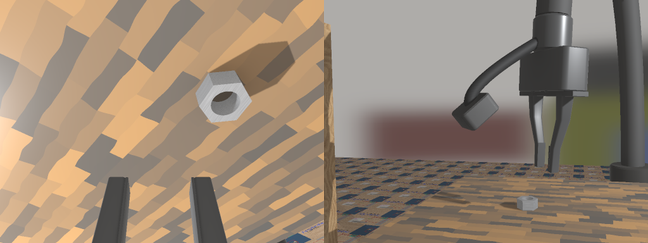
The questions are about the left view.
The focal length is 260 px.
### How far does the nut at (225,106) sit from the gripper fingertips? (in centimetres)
approx. 7.0 centimetres

